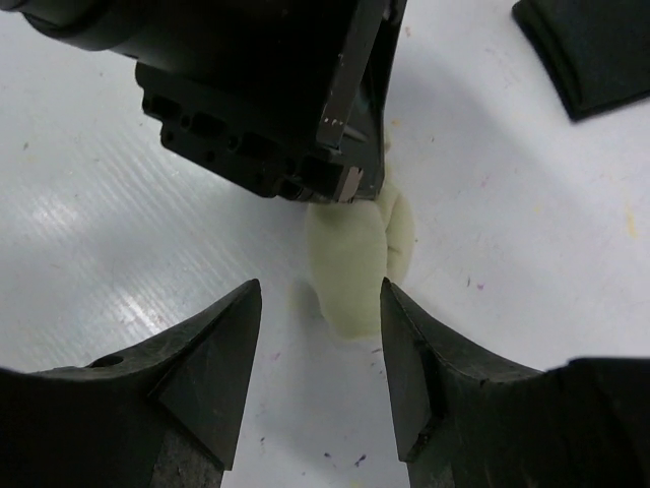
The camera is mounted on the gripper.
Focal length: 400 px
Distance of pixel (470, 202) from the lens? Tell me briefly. 8.3 in, roughly.
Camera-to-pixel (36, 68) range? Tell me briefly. About 7.8 in from the camera.
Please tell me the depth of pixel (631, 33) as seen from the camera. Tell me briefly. Roughly 9.0 in from the viewpoint.
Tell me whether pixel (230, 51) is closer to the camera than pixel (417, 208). Yes.
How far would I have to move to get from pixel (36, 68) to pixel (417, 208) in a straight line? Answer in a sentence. It comes to 8.1 in.
